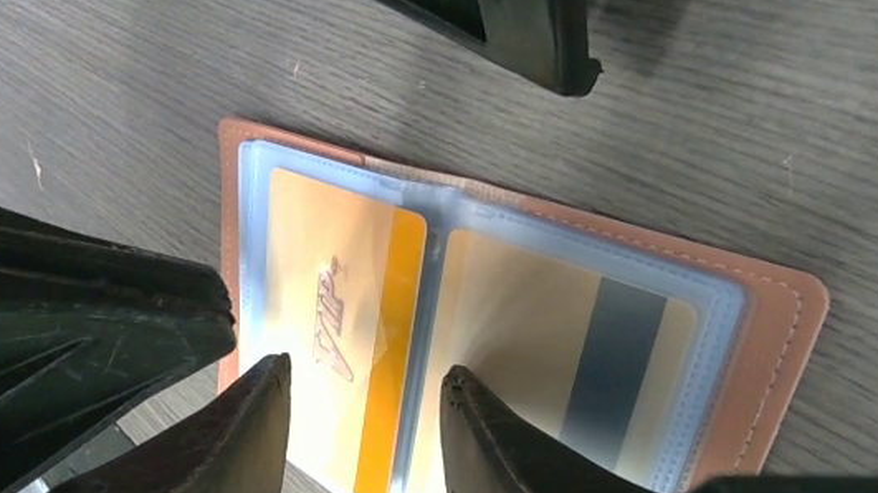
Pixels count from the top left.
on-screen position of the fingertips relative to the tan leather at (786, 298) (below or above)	Below.
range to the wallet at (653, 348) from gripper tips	6.3 cm.
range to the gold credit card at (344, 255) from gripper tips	3.4 cm.
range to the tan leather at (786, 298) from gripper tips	8.5 cm.
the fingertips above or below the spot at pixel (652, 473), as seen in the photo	Above.
